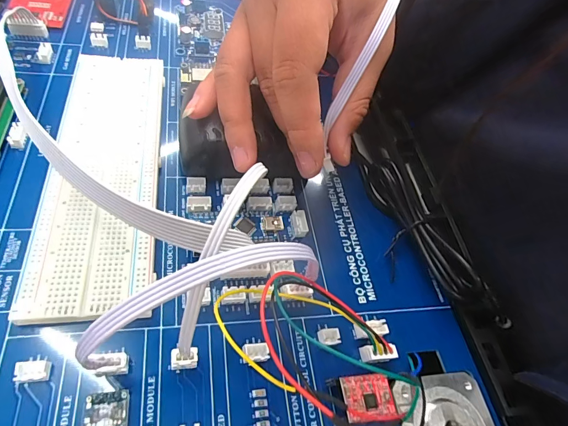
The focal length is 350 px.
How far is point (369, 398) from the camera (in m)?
0.136
